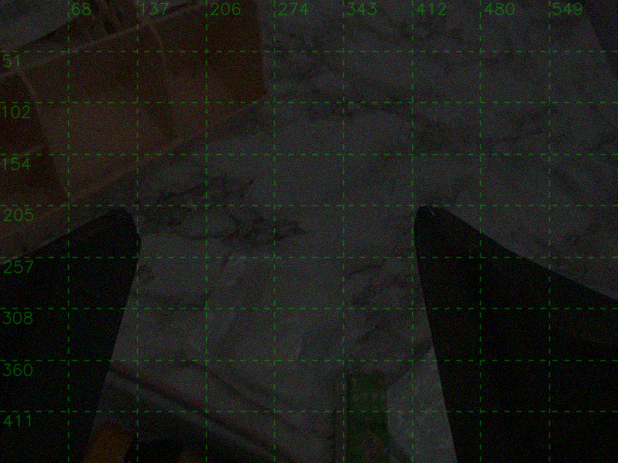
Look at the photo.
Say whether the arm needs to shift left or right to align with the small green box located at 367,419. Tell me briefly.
Right.

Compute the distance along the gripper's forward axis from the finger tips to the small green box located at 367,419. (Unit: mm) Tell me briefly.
14 millimetres from the fingertips.

